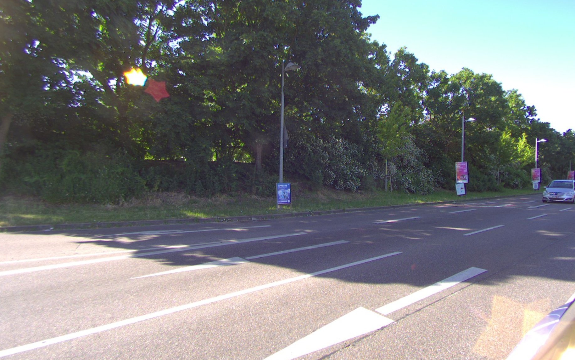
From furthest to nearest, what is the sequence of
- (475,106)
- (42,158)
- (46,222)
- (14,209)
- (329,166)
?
(475,106)
(329,166)
(42,158)
(14,209)
(46,222)

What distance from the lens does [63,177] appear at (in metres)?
11.8

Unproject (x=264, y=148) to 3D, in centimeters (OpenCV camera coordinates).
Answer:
(-148, -195, 1983)

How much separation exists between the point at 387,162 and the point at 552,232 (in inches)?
561

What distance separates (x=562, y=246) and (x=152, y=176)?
45.4 ft

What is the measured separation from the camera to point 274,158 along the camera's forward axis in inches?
743

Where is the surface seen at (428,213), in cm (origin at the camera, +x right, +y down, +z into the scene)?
(620, 142, 1379)

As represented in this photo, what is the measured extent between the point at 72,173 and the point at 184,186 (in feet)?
14.4

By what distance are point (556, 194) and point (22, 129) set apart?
31873 mm

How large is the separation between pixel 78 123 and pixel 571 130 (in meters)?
63.3

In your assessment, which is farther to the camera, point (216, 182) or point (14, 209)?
point (216, 182)

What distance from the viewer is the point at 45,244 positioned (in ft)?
22.9

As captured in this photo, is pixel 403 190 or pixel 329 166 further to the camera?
pixel 403 190

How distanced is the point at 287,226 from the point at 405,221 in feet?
14.5

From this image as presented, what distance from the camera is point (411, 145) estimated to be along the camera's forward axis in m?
27.0

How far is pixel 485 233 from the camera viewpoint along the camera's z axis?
8.70m

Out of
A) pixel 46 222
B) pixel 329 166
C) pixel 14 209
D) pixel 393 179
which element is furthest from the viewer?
pixel 393 179

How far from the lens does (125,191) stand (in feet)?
40.8

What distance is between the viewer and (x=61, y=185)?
37.9ft

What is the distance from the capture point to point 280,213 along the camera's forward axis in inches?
495

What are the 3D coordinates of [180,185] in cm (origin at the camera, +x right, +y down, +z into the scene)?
(-503, 25, 1465)

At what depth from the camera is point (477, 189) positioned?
31.4m

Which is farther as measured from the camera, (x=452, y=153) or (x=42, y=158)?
(x=452, y=153)
